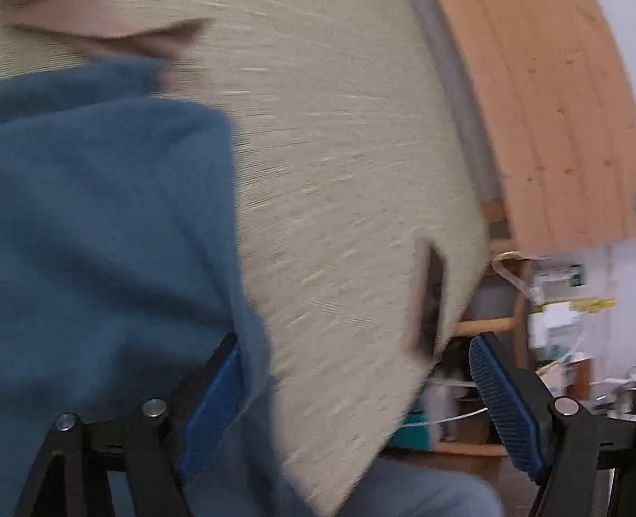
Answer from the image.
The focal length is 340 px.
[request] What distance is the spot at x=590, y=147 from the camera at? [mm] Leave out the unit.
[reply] 545
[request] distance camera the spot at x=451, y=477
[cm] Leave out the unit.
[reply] 38.1
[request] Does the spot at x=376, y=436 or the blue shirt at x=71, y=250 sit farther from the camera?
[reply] spot at x=376, y=436
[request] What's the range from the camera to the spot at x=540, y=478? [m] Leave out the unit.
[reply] 0.053
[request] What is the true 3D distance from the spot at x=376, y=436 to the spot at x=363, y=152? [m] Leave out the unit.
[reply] 0.307
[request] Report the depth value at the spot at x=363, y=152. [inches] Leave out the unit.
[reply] 14.4
